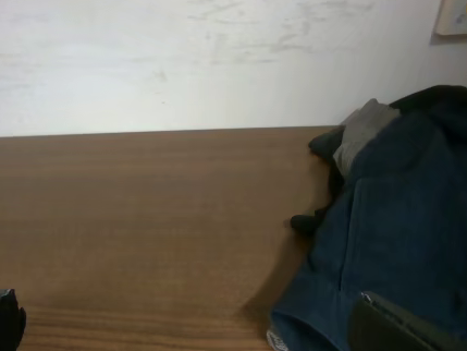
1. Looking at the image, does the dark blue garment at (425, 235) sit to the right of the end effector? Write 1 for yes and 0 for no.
1
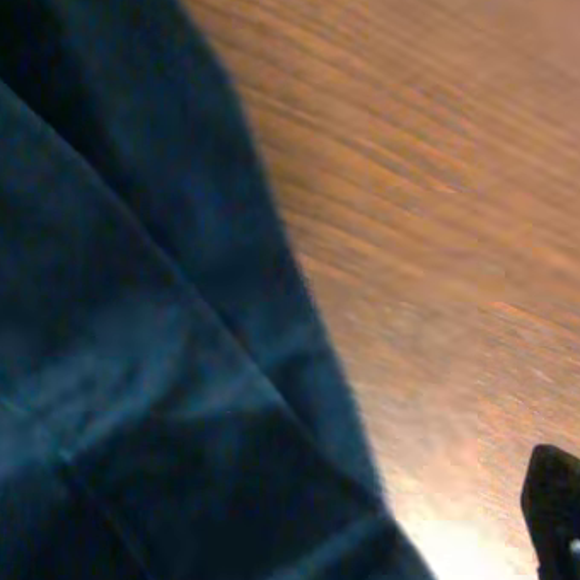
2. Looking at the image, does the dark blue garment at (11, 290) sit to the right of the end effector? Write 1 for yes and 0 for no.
0
